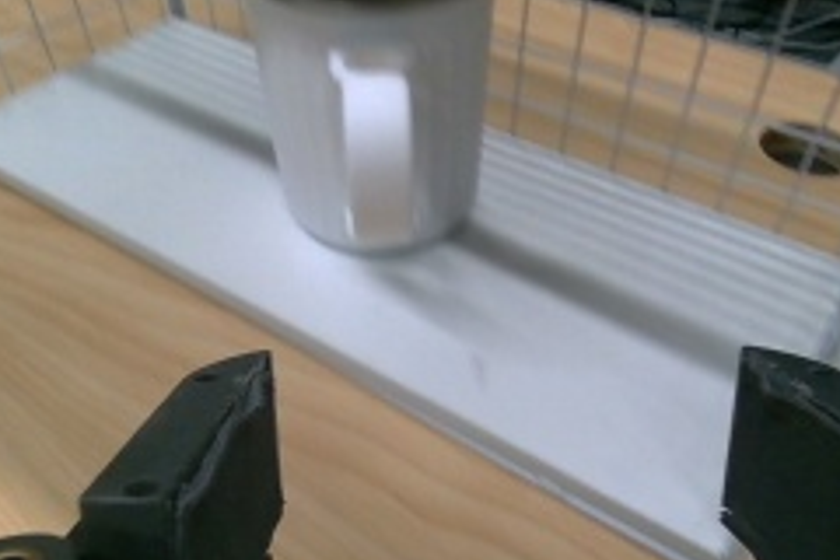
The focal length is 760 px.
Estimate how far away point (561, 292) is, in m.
0.292
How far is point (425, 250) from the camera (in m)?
0.306
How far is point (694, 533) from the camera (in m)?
0.223
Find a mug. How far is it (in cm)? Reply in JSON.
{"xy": [365, 152], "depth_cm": 22.0}
